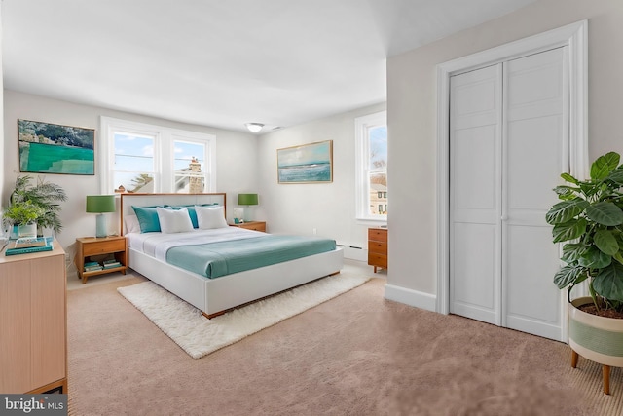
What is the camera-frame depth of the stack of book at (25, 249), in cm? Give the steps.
Edge pixels: (5, 249), (52, 243)
Actual size across the line of sight: about 26.3 cm
Apparent size = sqrt((52 - 5)^2 + (249 - 243)^2) = 47 px
Focal length: about 290 px
Depth = focal length * actual size / apparent size = 290 * 26.3 / 47 = 162.3 cm
